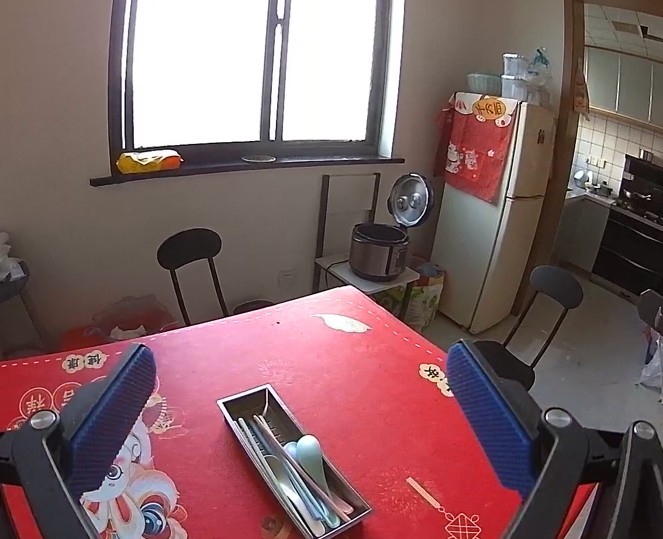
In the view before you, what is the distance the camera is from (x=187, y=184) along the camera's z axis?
130.6 centimetres

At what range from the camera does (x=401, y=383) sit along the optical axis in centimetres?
68.2

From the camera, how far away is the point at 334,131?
182.5cm

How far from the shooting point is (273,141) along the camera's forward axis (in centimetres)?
159.8

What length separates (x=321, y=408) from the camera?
1.992 ft

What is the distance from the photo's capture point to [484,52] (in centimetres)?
200.3

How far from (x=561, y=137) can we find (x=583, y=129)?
6.811 ft

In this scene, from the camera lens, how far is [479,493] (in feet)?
1.481

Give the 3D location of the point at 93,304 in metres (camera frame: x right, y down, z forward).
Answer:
(-0.963, 0.163, 1.234)

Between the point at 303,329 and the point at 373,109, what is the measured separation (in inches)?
60.26

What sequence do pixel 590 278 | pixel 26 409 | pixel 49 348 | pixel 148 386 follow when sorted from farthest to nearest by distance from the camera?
1. pixel 590 278
2. pixel 49 348
3. pixel 26 409
4. pixel 148 386

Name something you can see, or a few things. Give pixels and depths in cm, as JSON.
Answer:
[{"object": "red table mat", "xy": [348, 367], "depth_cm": 71.5}, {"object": "narrow metal tray", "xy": [242, 409], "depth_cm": 56.7}]

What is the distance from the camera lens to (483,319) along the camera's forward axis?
208.4 cm

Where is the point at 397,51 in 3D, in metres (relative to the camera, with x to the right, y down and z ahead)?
(0.386, -1.171, 1.686)

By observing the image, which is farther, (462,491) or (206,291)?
(206,291)

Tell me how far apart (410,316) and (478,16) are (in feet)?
6.672

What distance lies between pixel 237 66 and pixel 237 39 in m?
0.126

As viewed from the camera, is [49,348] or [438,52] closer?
[49,348]
